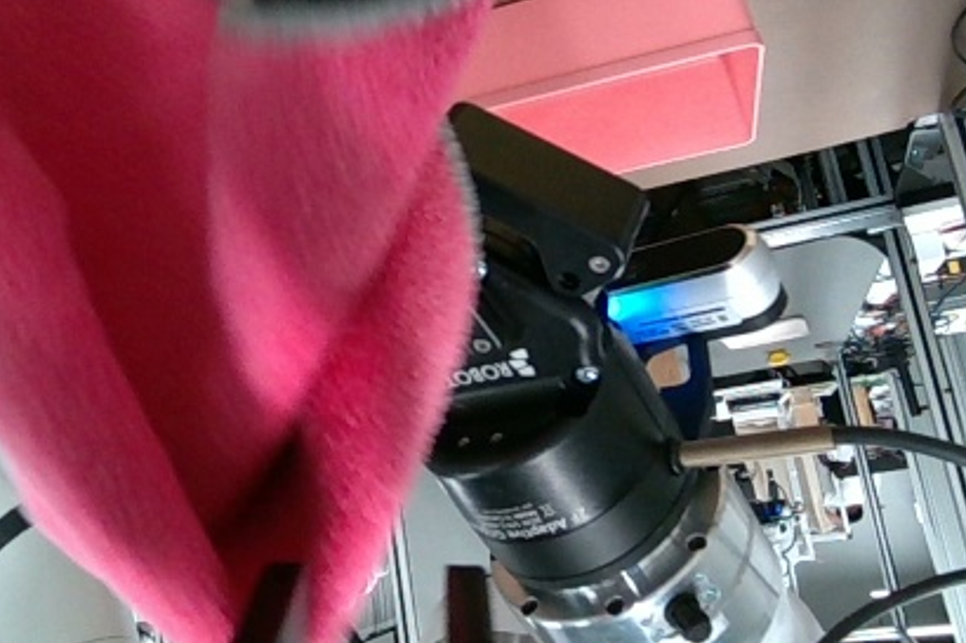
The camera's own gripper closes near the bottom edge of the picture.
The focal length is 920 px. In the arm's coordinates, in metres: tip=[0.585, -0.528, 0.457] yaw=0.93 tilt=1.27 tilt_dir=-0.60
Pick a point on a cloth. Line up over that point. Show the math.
Cloth: at (192, 253)
Where the gripper would land: (369, 582)
Offset right in the picture ≈ -0.022 m
Offset up in the picture ≈ 0.024 m
Picture right, in the arm's axes = (cos(yaw), sin(yaw)) = (cos(0.93), sin(0.93)) = (0.598, 0.802)
Picture up, in the arm's axes = (-sin(yaw), cos(yaw)) = (-0.802, 0.598)
Move = offset right × picture right + offset up × picture up = -0.022 × (0.598, 0.802) + 0.024 × (-0.802, 0.598) = (-0.032, -0.003) m
Goal = tip + move = (0.585, -0.528) + (-0.032, -0.003) = (0.553, -0.531) m
Distance to move = √((-0.032)² + (-0.003)²) = 0.032 m
Lined up already (within 0.02 m)? 0.032 ≥ 0.02, so no
